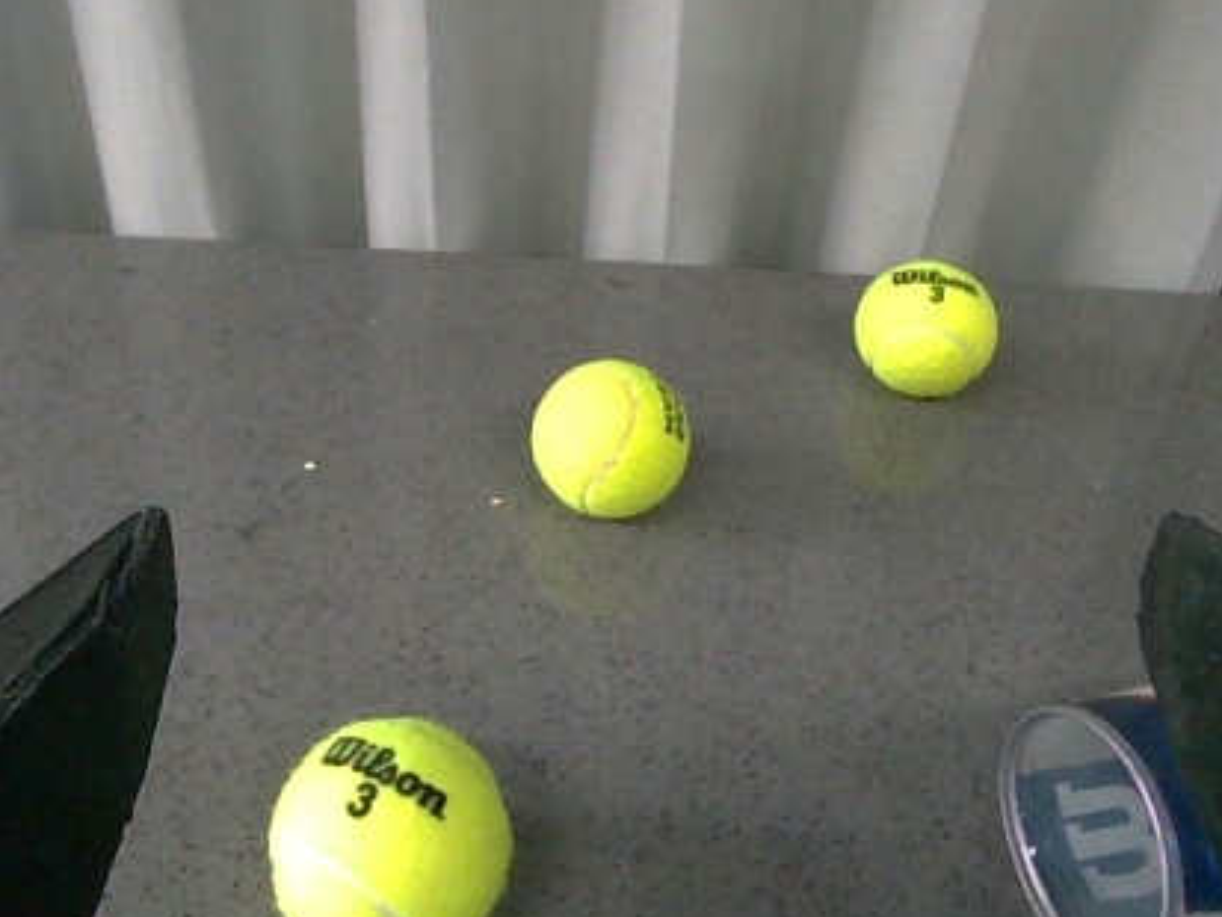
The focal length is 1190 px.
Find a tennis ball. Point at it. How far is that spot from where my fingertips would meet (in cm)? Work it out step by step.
Where the fingertips would meet: pixel (644, 562), depth ≈ 10.2 cm
Tennis ball: pixel (395, 841), depth ≈ 31.0 cm
Forward = object depth − fingertip depth = 31.0 − 10.2 = 20.8 cm
Right of the fingertips ≈ -4.7 cm
Down from the fingertips ≈ 11.8 cm
Distance = √(forward² + right² + down²) = √(20.8² + (-4.7)² + 11.8²) = 24.4 cm
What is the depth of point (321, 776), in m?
0.323
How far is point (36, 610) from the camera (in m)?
0.083
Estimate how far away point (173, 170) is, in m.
0.686
